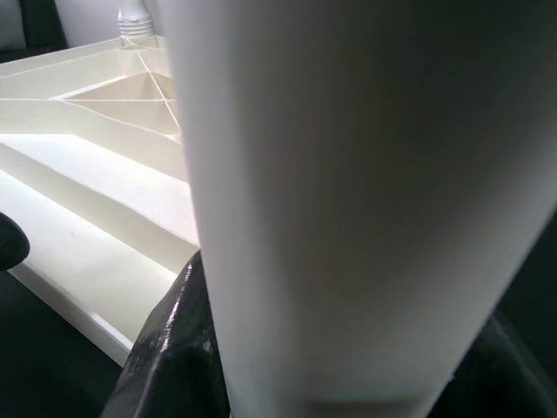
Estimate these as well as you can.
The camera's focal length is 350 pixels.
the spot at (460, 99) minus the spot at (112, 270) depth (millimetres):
-149
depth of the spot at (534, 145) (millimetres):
45
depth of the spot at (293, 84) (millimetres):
41
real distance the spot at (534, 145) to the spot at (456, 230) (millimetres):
14
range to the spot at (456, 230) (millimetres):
49
